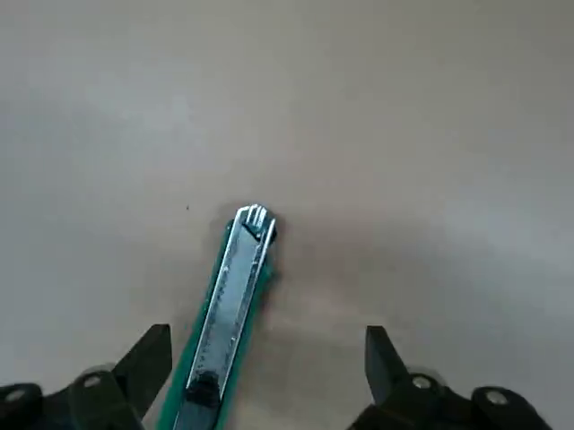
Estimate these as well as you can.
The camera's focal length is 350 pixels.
Distance between pixel (x=242, y=298) and the utility knife at (x=230, y=309) please Answer: approximately 0.9 cm
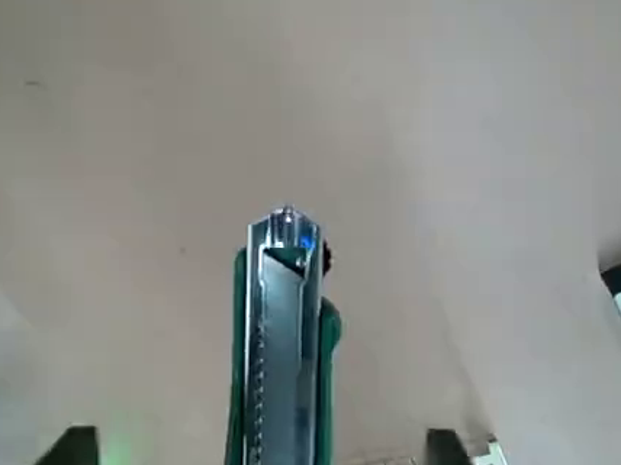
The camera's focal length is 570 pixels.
Distance between the knife at (x=282, y=394) and pixel (x=73, y=181) please Answer: approximately 44.1 cm
